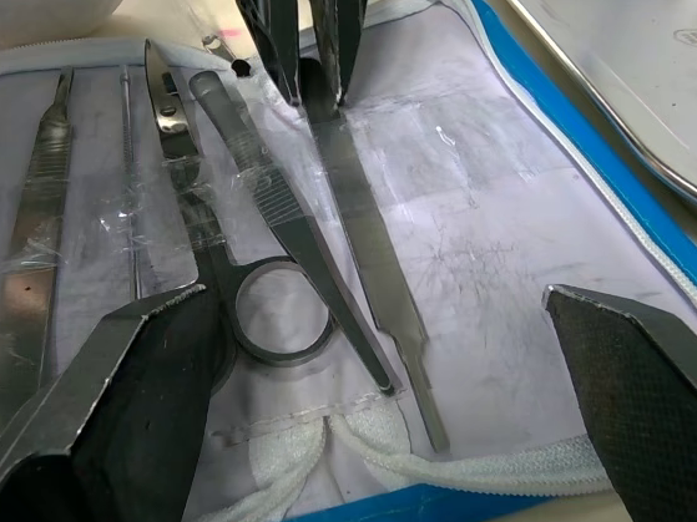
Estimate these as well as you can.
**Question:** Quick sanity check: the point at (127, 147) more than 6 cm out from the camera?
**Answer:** Yes.

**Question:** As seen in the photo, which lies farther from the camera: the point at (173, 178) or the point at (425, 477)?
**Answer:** The point at (173, 178).

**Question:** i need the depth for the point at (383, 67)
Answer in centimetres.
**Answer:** ~16.5 cm.

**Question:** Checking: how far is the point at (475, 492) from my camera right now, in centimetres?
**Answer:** ~8.1 cm.

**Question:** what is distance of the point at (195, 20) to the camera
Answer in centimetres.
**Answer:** ~20.1 cm.

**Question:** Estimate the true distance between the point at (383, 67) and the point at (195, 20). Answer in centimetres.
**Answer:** ~9.0 cm.

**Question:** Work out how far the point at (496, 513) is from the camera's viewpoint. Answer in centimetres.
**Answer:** ~8.0 cm.

